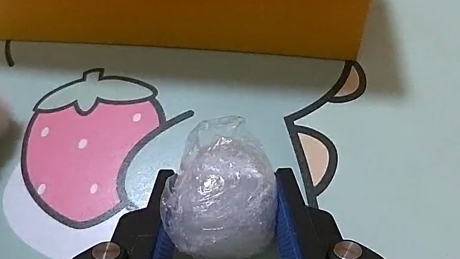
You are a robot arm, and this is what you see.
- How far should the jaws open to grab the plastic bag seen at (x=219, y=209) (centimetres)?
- 3.1 centimetres
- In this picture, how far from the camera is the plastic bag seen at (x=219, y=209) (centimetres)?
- 9.7 centimetres
